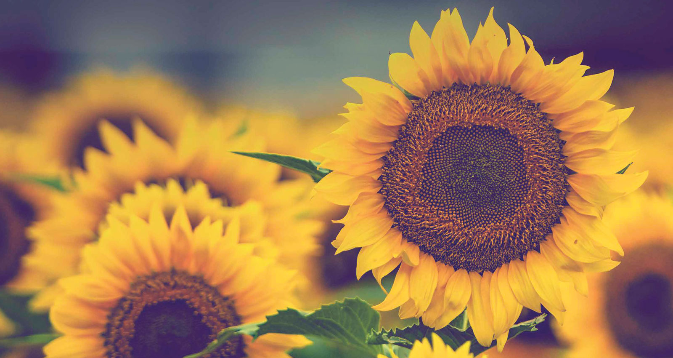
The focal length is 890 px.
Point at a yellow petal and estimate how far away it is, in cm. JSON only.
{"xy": [605, 186], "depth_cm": 59.4}
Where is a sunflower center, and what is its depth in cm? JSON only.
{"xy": [476, 177], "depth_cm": 61.1}
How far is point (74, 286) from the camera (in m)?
0.690
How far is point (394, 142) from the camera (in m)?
0.618
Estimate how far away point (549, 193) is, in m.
0.605
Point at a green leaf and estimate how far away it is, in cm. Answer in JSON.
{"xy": [446, 335], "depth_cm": 62.8}
